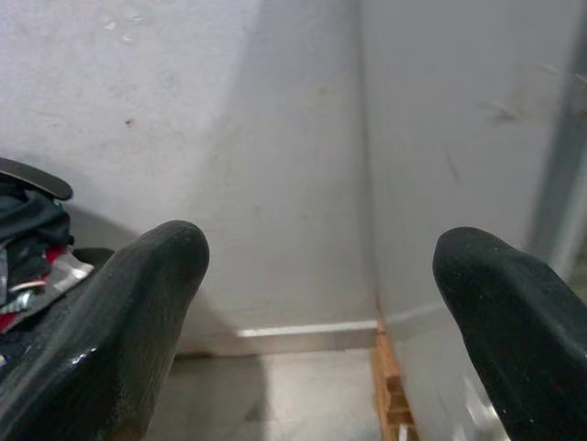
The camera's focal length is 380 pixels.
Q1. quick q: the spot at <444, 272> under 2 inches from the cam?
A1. No.

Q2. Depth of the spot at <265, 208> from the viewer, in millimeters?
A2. About 738 millimeters.

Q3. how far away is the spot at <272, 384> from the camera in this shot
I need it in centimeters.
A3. Close to 91.9 centimeters.

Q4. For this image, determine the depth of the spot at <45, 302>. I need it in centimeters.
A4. Maybe 55.9 centimeters.

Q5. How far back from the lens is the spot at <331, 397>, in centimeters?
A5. It's about 87.3 centimeters away.

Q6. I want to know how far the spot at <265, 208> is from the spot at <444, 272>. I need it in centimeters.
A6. About 65.0 centimeters apart.

